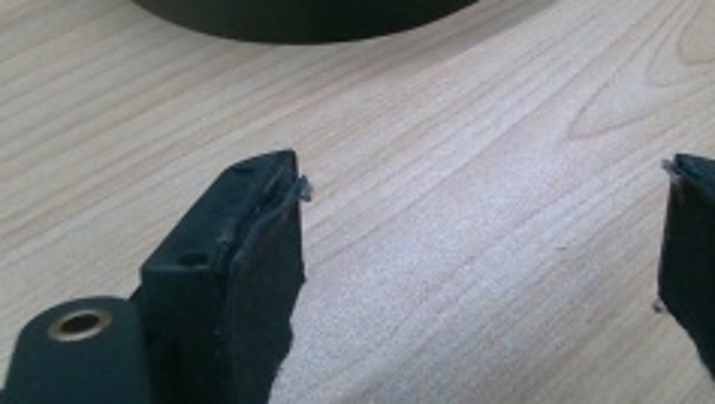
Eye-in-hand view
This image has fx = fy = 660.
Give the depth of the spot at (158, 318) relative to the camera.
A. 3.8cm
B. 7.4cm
B
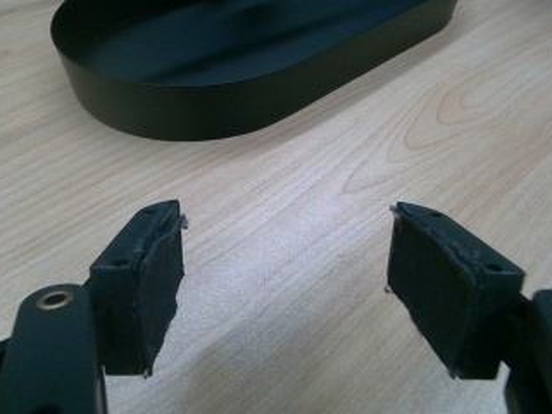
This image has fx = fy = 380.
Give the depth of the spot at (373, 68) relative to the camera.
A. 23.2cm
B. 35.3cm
A
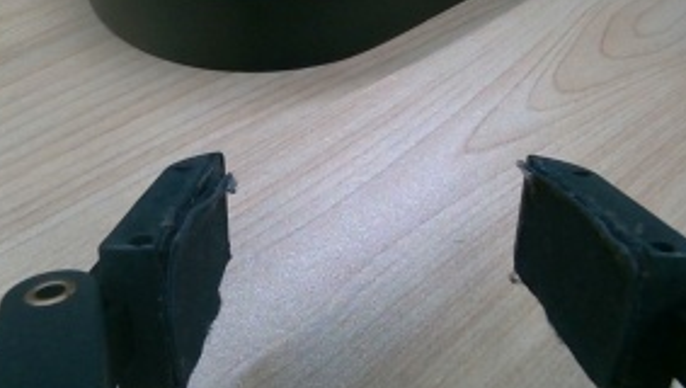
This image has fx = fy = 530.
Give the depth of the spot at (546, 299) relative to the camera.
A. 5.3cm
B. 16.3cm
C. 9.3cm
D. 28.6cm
C
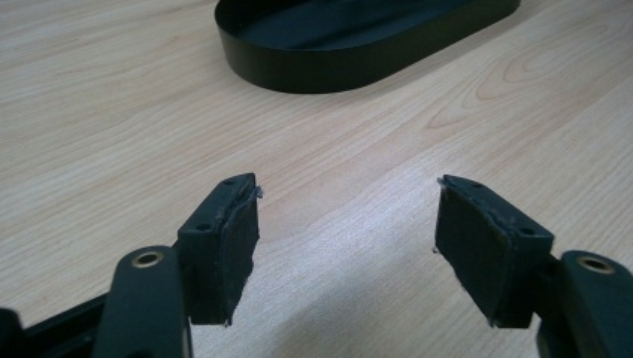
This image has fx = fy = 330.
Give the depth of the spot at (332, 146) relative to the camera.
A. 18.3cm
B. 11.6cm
A
